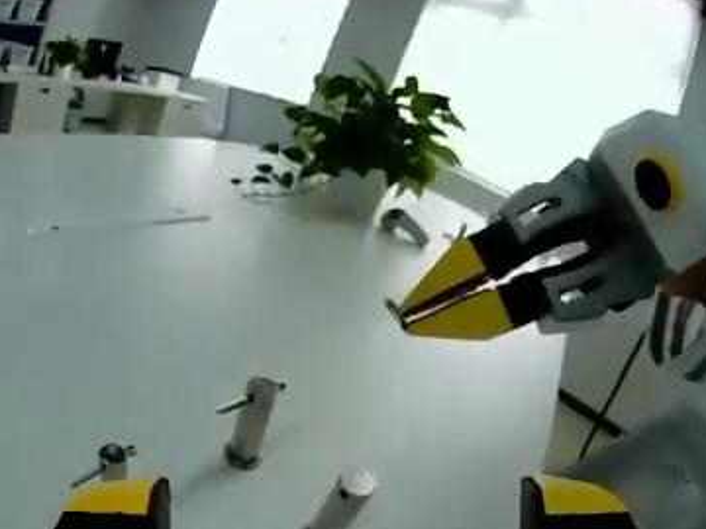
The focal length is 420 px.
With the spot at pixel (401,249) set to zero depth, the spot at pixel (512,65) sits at 55.6 inches.
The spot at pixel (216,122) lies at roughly 147.2 inches from the camera.
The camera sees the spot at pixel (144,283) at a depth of 15.4 inches.
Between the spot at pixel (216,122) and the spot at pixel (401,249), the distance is 137.5 inches.
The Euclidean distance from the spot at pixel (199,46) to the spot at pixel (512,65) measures 131.2 inches.
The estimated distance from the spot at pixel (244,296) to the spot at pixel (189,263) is 3.4 inches.
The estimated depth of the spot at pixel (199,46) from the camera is 153.3 inches.
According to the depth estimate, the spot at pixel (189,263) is 18.4 inches from the camera.
